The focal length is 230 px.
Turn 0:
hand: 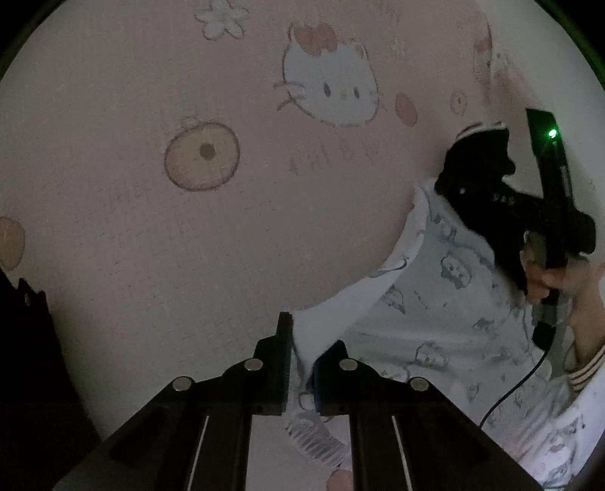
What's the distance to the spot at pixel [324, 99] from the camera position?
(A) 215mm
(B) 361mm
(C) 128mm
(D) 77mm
(A)

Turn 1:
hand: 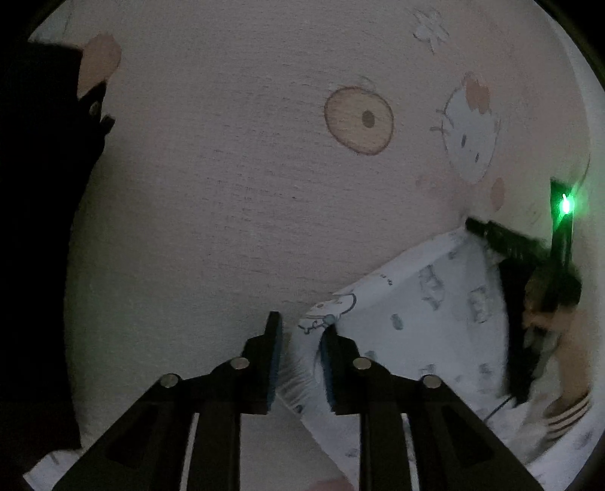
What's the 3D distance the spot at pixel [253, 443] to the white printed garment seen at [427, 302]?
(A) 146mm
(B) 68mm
(A)

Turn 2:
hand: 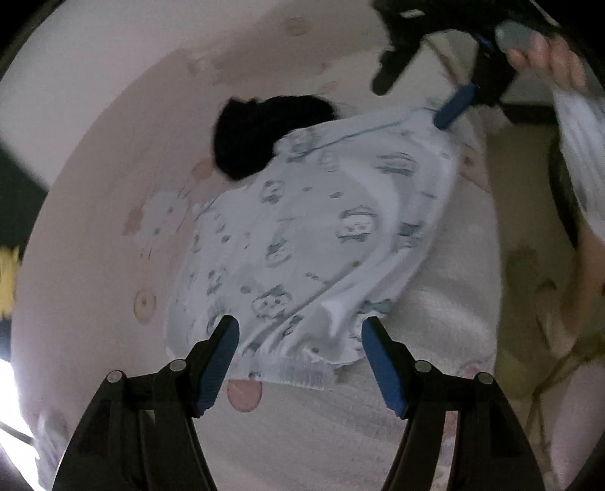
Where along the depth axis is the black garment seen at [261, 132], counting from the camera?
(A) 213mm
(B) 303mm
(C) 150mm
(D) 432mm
(B)

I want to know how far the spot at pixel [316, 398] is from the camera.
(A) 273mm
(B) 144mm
(B)

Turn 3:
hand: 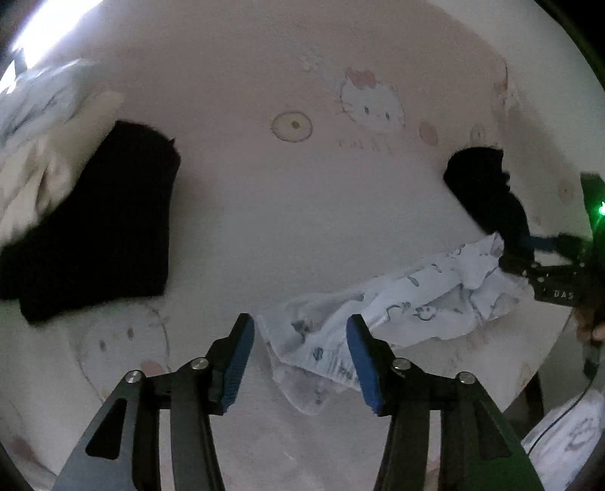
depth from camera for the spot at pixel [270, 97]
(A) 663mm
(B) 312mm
(B)

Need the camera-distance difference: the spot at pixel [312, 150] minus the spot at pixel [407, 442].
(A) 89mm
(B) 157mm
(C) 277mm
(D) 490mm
(C)

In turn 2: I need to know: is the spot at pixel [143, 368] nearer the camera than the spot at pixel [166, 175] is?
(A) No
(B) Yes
(B)

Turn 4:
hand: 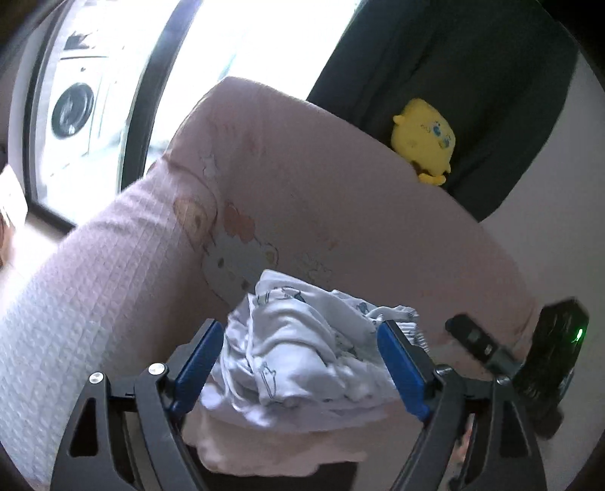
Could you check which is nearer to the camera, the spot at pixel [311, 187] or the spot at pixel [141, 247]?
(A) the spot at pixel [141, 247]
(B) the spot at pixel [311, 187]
(A)

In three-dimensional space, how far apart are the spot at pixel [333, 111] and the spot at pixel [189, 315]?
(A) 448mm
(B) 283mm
(A)

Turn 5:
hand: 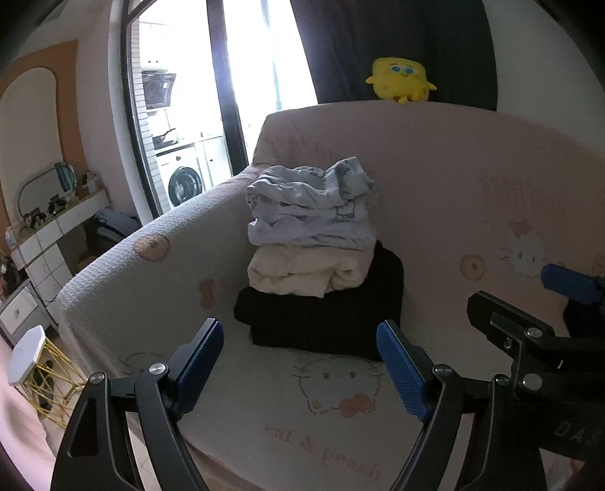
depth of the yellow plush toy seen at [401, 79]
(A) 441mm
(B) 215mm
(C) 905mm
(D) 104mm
(A)

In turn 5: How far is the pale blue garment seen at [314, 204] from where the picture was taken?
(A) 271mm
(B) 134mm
(A)

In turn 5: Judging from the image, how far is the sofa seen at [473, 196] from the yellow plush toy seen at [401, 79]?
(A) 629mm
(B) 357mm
(B)

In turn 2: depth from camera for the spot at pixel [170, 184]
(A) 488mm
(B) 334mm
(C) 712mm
(A)

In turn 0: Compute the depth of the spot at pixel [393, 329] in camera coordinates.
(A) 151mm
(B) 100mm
(A)

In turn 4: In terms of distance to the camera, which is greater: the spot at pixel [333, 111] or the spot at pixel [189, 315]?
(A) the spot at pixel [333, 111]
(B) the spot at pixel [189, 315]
(A)

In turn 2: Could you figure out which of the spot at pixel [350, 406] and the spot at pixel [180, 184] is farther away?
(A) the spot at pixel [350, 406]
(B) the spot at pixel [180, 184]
(B)

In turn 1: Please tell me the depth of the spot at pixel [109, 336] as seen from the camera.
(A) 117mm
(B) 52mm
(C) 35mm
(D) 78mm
(D)

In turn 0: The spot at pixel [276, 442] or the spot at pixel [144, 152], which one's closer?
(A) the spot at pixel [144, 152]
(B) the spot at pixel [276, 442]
(B)

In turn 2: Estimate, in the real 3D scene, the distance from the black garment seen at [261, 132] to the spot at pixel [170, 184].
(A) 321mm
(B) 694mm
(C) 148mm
(A)

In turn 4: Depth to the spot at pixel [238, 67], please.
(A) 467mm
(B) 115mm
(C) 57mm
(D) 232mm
(A)

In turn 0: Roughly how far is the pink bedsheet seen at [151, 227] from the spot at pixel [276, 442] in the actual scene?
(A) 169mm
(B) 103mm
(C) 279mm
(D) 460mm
(A)

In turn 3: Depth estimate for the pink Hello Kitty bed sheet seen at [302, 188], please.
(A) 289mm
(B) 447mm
(A)

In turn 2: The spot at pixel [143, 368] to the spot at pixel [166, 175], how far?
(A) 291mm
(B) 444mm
(B)

